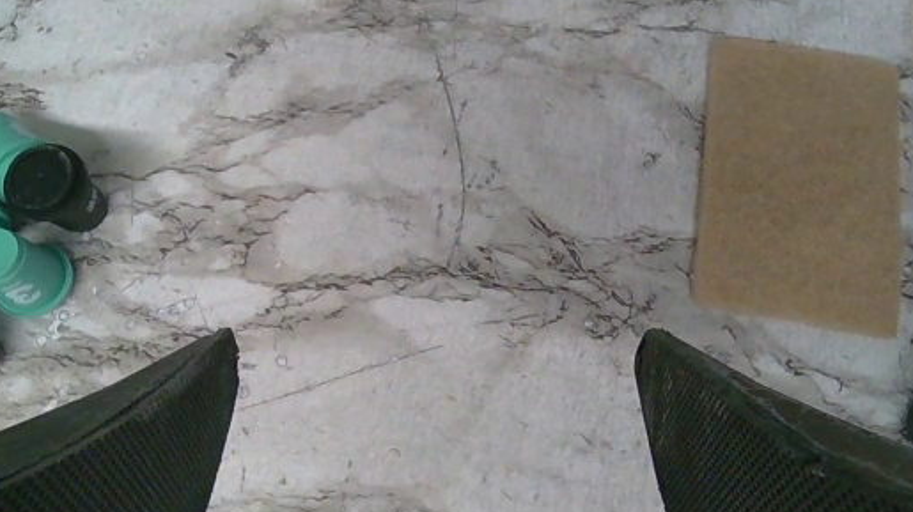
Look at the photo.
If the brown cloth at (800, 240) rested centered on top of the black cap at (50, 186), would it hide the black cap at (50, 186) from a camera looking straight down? yes
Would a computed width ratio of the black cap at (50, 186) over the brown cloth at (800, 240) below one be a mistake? no
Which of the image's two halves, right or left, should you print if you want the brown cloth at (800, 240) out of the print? left
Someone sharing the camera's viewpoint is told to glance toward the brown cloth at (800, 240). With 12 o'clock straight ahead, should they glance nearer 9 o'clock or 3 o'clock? 3 o'clock
